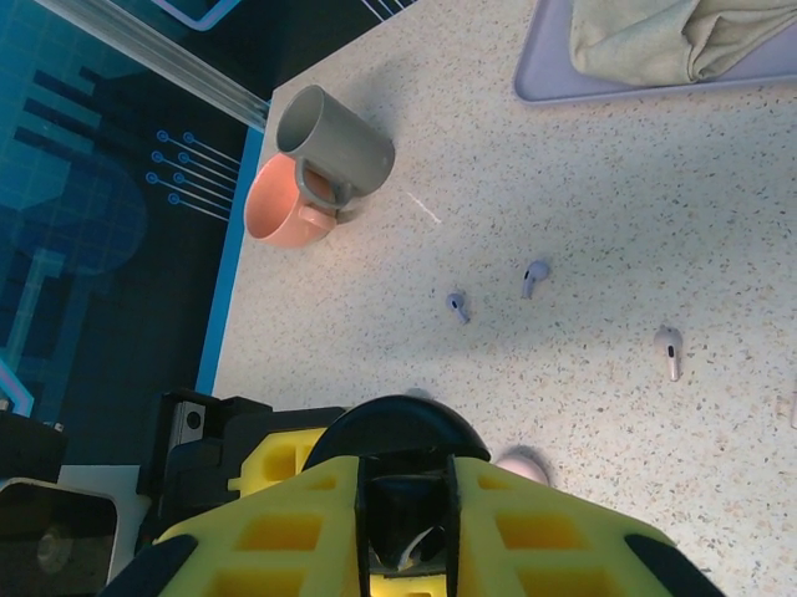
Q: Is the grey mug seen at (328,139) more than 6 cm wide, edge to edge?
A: Yes.
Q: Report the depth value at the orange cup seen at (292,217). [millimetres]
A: About 552 mm.
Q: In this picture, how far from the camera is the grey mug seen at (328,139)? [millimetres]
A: About 506 mm.
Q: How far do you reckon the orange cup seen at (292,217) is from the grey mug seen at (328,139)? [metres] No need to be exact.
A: About 0.10 m.
